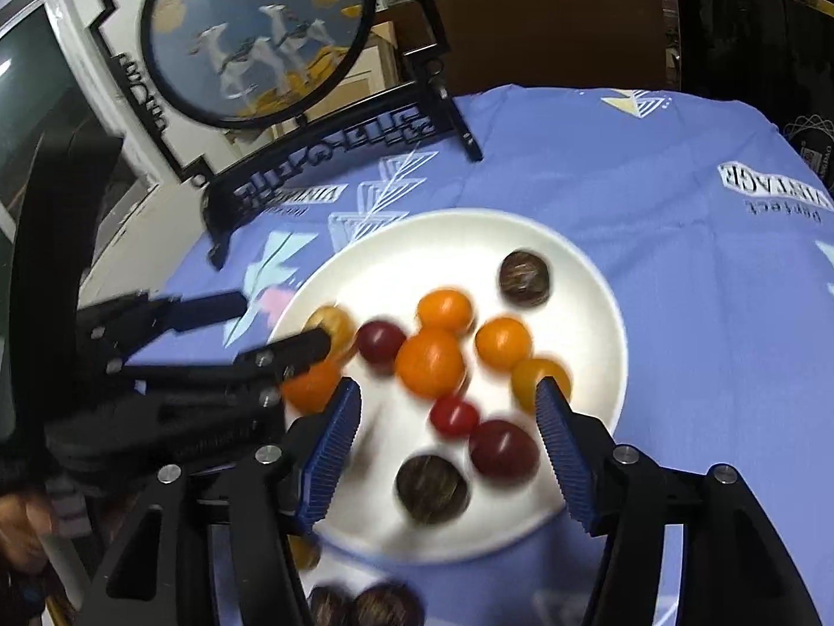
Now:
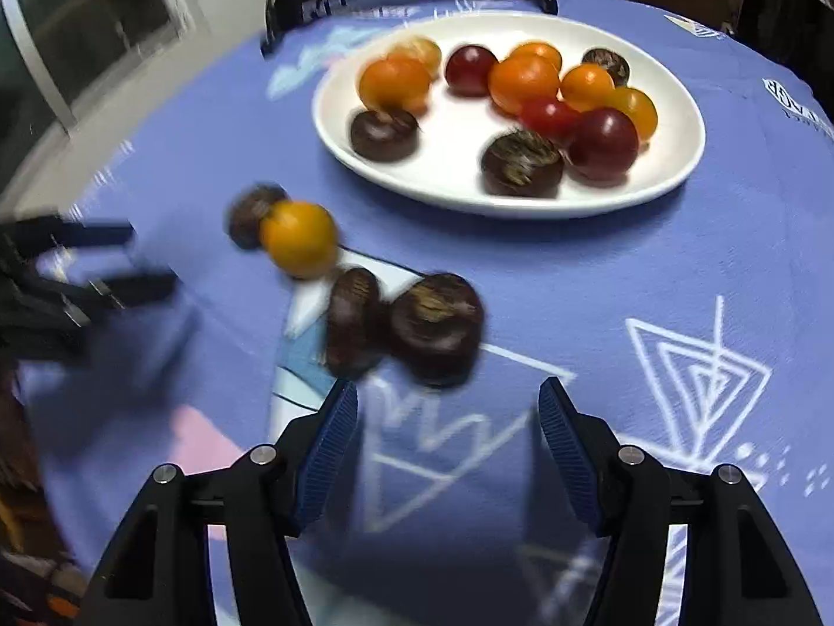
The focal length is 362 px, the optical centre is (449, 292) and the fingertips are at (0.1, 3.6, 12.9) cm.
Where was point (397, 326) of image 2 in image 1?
[360, 621]
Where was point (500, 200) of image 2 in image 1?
[418, 547]
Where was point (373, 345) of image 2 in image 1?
out of view
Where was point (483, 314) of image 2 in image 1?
[423, 610]
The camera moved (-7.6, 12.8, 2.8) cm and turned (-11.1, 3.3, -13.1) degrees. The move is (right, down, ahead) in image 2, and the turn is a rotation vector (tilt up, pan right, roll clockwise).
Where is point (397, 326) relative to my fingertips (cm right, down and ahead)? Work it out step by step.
Same point in image 1: (360, 621)
Lens distortion: too large to triangulate
Estimated depth ≈ 13.4 cm
Right of the camera = (x − centre x) × depth / focal length = (397 − 449) × 13.4 / 362 = -1.9 cm
Down from the camera = (y − centre y) × depth / focal length = (326 − 292) × 13.4 / 362 = 1.3 cm
Offset = (right, down, depth) − fingertips = (-1.9, 1.3, 13.4) − (0.1, 3.6, 12.9) = (-2.0, -2.3, 0.5) cm
Is that point where the fingertips would close? no
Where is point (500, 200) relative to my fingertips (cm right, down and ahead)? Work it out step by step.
Same point in image 1: (418, 547)
Lens distortion: too large to triangulate
Estimated depth ≈ 13.8 cm
Right of the camera = (x − centre x) × depth / focal length = (500 − 449) × 13.8 / 362 = 1.9 cm
Down from the camera = (y − centre y) × depth / focal length = (200 − 292) × 13.8 / 362 = -3.5 cm
Offset = (right, down, depth) − fingertips = (1.9, -3.5, 13.8) − (0.1, 3.6, 12.9) = (1.8, -7.1, 0.9) cm
Is that point where the fingertips would close? no
